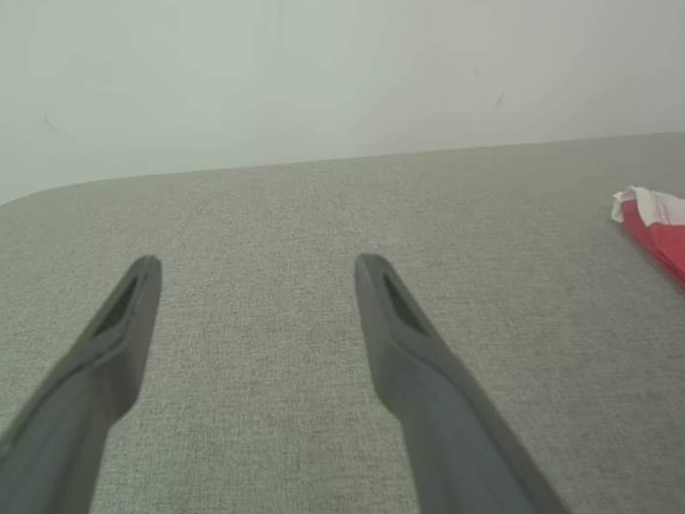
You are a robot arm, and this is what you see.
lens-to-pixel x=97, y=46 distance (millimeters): 557
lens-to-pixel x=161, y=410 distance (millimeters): 229
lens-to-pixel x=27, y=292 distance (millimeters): 307
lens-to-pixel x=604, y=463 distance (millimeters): 216
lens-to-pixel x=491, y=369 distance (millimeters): 251
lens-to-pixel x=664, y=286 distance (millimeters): 298
